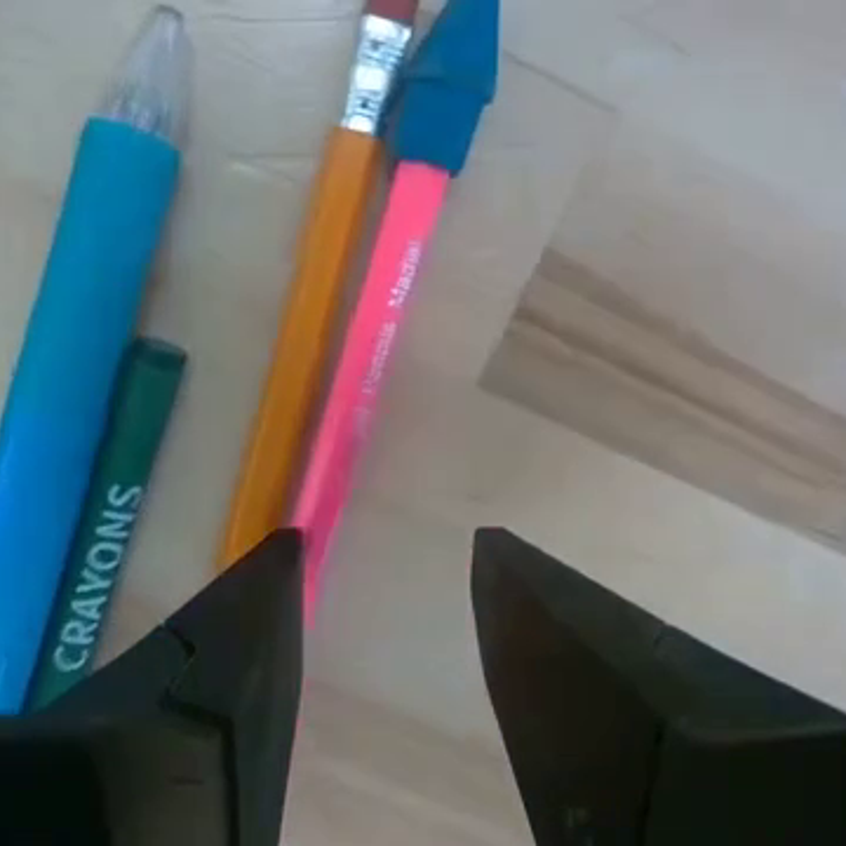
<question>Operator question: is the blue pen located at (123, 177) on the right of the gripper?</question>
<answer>No</answer>
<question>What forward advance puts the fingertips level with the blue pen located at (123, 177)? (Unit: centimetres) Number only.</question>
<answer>1.0</answer>
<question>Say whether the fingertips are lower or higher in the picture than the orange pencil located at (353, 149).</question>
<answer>Lower</answer>
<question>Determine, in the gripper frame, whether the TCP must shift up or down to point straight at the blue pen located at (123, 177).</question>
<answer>up</answer>
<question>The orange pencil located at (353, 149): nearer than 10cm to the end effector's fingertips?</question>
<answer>Yes</answer>
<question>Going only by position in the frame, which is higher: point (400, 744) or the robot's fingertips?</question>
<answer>The robot's fingertips</answer>
